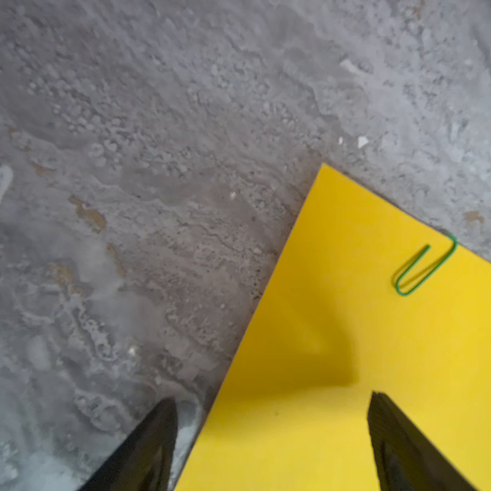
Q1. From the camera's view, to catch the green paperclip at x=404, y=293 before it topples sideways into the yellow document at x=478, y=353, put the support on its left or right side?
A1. right

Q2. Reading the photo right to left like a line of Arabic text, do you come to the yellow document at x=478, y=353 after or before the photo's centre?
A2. before

